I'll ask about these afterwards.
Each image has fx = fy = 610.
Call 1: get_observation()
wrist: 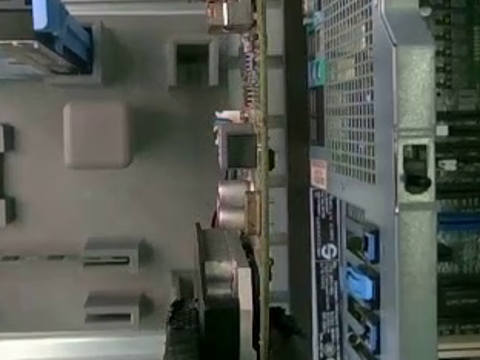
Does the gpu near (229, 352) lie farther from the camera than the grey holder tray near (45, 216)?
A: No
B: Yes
A
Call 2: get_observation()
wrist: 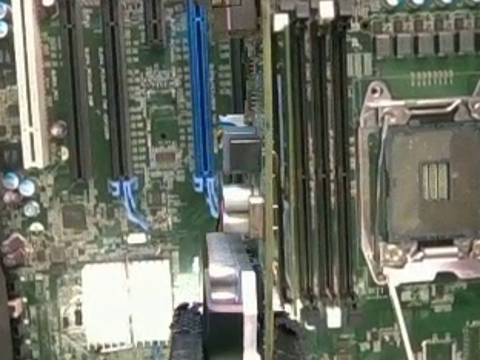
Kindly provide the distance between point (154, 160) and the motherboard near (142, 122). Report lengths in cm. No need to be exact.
2cm
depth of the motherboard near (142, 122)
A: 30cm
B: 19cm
A
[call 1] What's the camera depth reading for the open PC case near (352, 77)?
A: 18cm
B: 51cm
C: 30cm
C
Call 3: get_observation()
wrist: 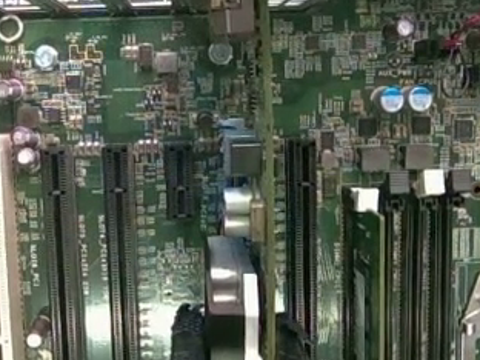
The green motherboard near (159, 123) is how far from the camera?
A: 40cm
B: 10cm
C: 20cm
C
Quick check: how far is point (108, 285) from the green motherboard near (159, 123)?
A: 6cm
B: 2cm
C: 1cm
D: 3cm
A
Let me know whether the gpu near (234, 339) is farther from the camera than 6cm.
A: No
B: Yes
B
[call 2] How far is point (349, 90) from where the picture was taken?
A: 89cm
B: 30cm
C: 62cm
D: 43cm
B
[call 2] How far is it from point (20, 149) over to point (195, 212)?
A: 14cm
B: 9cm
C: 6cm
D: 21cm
B
